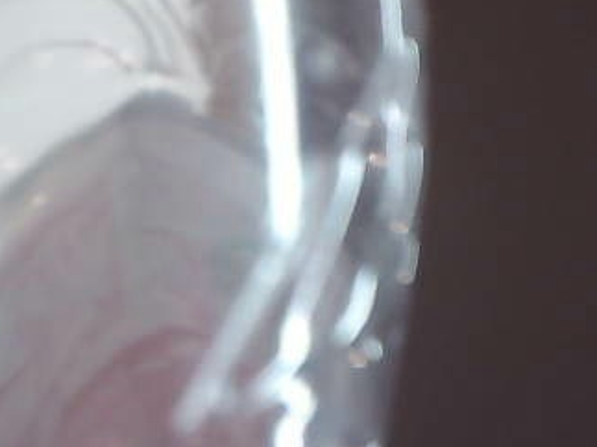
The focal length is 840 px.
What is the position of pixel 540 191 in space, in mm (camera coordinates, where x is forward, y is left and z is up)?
(556, -153, 22)

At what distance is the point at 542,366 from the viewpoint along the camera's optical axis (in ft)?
1.993

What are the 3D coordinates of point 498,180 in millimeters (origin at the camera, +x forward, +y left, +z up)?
(564, -129, 29)

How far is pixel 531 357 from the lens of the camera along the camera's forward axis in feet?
1.996

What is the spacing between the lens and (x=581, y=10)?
499 mm

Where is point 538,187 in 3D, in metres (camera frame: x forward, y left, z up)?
(0.554, -0.152, 0.024)

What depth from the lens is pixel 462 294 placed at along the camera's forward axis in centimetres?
61.2

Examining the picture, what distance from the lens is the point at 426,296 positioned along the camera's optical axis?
0.625 meters

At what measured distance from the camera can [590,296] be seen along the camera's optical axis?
571 millimetres

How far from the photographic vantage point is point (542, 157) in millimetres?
546

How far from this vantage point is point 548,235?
56.5 cm

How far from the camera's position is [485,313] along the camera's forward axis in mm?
609
